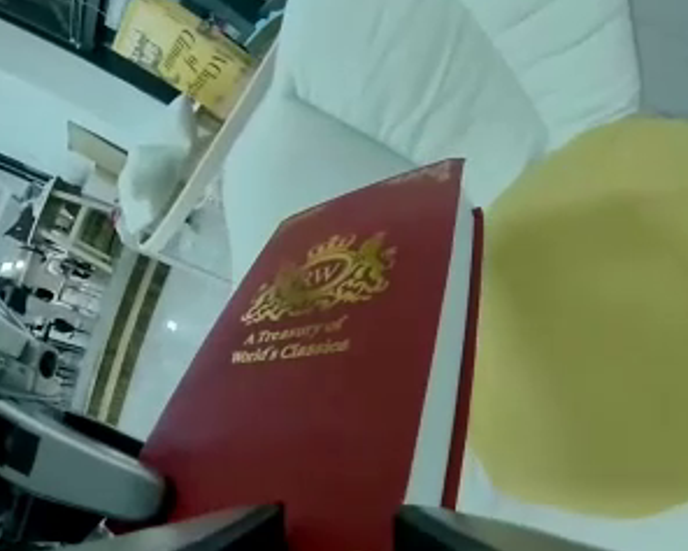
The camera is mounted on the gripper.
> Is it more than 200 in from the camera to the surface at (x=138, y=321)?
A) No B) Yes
A
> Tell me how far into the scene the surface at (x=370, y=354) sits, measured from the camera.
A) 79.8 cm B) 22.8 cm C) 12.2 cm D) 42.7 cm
C
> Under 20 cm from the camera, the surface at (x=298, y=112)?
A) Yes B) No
B
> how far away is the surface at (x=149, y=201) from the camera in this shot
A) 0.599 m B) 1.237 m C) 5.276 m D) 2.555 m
A
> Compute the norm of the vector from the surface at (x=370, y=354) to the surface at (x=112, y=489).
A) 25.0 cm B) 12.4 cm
B
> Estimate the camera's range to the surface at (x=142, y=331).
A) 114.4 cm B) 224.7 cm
B
